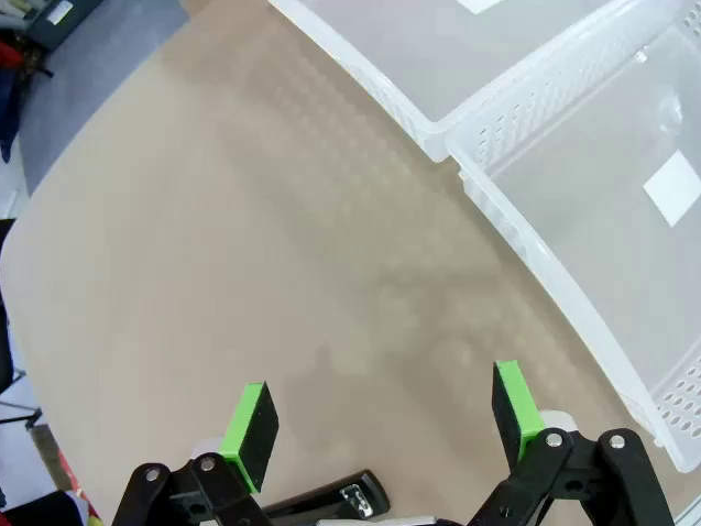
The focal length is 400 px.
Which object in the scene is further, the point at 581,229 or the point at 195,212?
the point at 195,212

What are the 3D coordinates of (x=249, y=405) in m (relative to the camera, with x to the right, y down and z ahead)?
(-0.033, 0.047, 0.123)

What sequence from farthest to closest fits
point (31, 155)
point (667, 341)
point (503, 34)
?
1. point (31, 155)
2. point (503, 34)
3. point (667, 341)

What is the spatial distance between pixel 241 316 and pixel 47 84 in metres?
2.544

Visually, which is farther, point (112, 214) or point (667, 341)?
point (112, 214)

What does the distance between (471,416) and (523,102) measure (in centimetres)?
18.7

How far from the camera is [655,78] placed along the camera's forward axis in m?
0.219

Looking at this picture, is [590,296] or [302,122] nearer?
[590,296]

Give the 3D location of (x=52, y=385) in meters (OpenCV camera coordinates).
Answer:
(-0.296, 0.120, 0.303)

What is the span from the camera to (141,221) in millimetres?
295

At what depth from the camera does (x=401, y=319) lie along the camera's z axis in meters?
0.243

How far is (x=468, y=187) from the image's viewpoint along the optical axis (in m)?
0.220

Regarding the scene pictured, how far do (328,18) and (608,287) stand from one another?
0.939ft

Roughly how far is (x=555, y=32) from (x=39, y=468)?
7.417 feet

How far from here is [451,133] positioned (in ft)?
0.579

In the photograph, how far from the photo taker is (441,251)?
24.3 cm

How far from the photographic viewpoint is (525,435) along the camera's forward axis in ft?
0.307

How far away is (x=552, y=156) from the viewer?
23.2 cm

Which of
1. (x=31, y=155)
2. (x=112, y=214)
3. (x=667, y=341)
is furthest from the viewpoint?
(x=31, y=155)

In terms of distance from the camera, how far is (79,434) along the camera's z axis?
0.290 metres

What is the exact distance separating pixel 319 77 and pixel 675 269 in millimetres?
289

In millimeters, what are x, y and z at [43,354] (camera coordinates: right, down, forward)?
(-310, 91, 310)

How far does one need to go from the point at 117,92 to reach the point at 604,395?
1.584 ft
